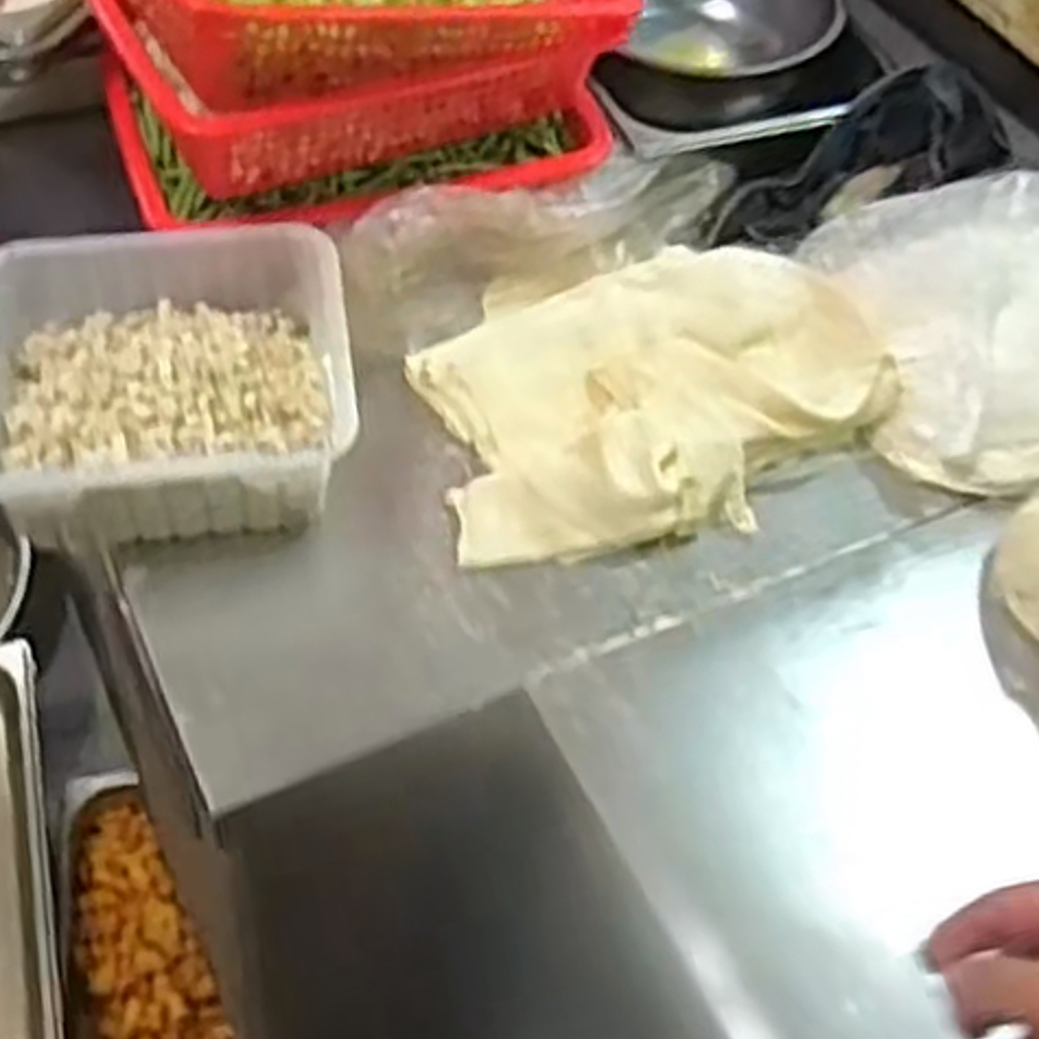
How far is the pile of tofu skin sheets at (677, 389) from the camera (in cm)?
97.3
